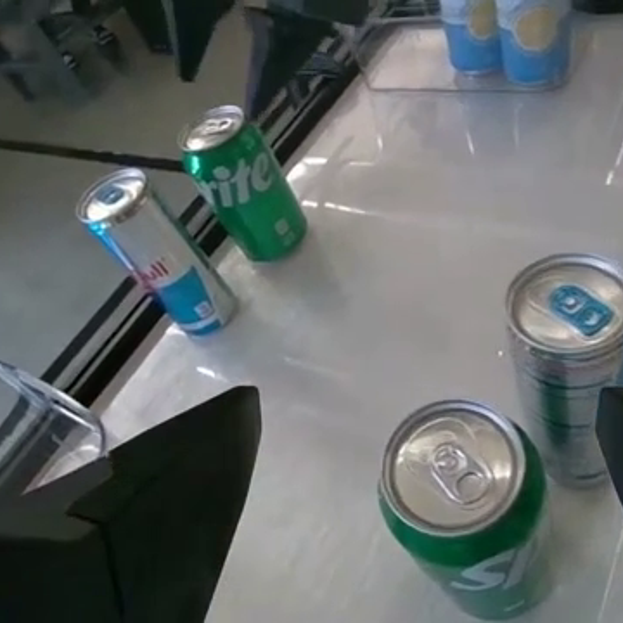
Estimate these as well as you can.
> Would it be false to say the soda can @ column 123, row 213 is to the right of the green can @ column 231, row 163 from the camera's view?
Yes
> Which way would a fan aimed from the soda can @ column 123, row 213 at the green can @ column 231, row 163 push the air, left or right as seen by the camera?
Right
